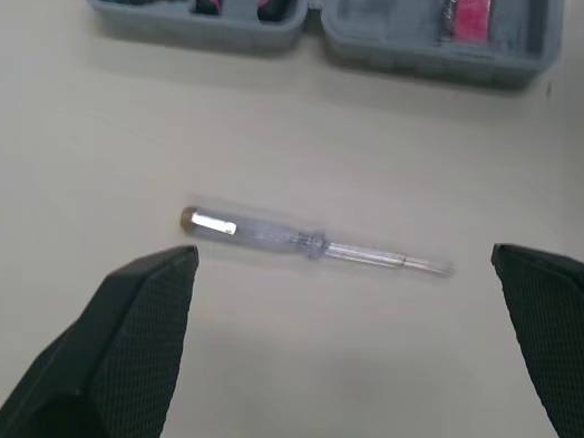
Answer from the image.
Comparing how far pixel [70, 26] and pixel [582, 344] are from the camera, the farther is pixel [70, 26].
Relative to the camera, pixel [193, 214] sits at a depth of 20.3cm.
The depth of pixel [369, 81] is 21.6cm.
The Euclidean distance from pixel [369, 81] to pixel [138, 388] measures 18.6cm.
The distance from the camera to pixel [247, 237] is 20.0cm.
